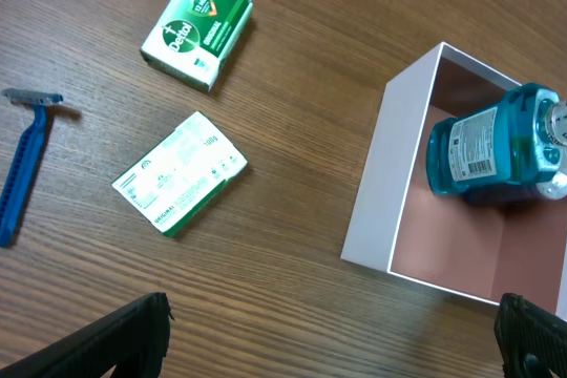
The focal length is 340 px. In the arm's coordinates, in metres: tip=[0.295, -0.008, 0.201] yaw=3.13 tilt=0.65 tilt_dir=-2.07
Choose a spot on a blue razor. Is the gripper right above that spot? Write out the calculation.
Blue razor: pixel (41, 100)
Spot straight below the gripper: (250, 253)
Error right in the image ≈ -0.152 m
Error up in the image ≈ 0.111 m
Image right, in the arm's axes = (cos(yaw), sin(yaw)) = (cos(3.13), sin(3.13)) = (-1.000, 0.012)
Image up, in the arm's axes = (-sin(yaw), cos(yaw)) = (-0.012, -1.000)
Move = error right × image right + error up × image up = -0.152 × (-1.000, 0.012) + 0.111 × (-0.012, -1.000) = (0.151, -0.113) m
New position = tip + move = (0.295, -0.008) + (0.151, -0.113) = (0.446, -0.121) m
Length of the move = √(0.151² + (-0.113)²) = 0.189 m
Lined up (within 0.02 m)? 0.189 ≥ 0.02, so no
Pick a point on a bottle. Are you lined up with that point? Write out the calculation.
Bottle: pixel (494, 147)
Spot straight below the gripper: (250, 253)
Error right in the image ≈ 0.178 m
Error up in the image ≈ 0.087 m
Image right, in the arm's axes = (cos(yaw), sin(yaw)) = (cos(3.13), sin(3.13)) = (-1.000, 0.012)
Image up, in the arm's axes = (-sin(yaw), cos(yaw)) = (-0.012, -1.000)
Move = error right × image right + error up × image up = 0.178 × (-1.000, 0.012) + 0.087 × (-0.012, -1.000) = (-0.179, -0.085) m
New position = tip + move = (0.295, -0.008) + (-0.179, -0.085) = (0.116, -0.093) m
Length of the move = √((-0.179)² + (-0.085)²) = 0.198 m
Lined up (within 0.02 m)? 0.198 ≥ 0.02, so no
